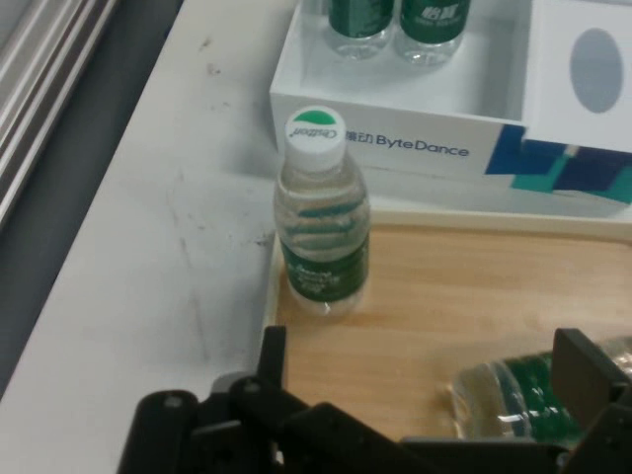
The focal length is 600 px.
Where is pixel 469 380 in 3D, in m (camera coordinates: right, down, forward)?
(0.096, 0.091, 0.379)

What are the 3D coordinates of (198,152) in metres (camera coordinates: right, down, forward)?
(-0.104, -0.074, 0.528)

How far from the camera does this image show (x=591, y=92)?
17.78 inches

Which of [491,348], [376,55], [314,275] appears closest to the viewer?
[314,275]

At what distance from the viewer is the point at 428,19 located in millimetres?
506

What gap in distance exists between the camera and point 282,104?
0.47 meters

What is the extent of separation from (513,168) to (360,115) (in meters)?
0.13

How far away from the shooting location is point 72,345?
44.7 centimetres

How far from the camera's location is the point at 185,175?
51.7cm

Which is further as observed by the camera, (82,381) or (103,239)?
(103,239)

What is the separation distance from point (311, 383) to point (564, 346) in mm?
274

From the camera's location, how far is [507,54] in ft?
1.84

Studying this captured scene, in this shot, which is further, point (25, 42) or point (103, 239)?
point (25, 42)

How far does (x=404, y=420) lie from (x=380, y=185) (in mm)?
195

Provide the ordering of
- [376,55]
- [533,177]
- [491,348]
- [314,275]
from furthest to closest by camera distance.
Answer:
[376,55], [533,177], [491,348], [314,275]

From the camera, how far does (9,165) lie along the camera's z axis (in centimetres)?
52.5

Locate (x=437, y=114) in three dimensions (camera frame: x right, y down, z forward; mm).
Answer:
(89, -90, 442)

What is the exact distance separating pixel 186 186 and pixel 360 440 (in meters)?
0.43

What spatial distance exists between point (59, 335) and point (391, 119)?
0.30 meters

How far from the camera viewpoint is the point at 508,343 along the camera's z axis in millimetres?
430

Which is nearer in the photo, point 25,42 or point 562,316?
point 562,316

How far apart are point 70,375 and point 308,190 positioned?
0.804 ft

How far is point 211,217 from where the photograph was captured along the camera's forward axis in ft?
1.62
